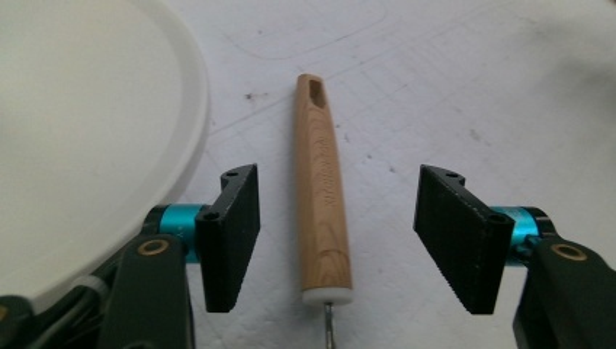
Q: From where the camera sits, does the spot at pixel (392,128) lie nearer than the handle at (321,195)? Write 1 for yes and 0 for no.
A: 0
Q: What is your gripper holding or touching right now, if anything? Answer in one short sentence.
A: It is holding nothing, as its fingers are open with a gap on each side of the utensil.
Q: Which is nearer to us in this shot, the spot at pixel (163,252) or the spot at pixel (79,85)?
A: Between the spot at pixel (79,85) and the spot at pixel (163,252), the nearer to the camera turns out to be the spot at pixel (163,252).
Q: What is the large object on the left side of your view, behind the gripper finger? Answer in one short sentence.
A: It is a white, rounded object with a raised rim, like a plate or shallow dish.
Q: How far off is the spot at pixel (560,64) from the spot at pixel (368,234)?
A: The vector from the spot at pixel (368,234) to the spot at pixel (560,64) has a length of 27.9 cm.
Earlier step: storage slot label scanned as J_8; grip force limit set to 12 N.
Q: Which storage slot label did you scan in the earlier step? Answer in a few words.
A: Slot J_8
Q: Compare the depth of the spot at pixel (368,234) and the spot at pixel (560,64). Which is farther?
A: Ranking the spot at pixel (368,234) and the spot at pixel (560,64) by depth, the farther comes out as the spot at pixel (560,64).
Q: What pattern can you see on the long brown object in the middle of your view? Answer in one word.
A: Woodgrain
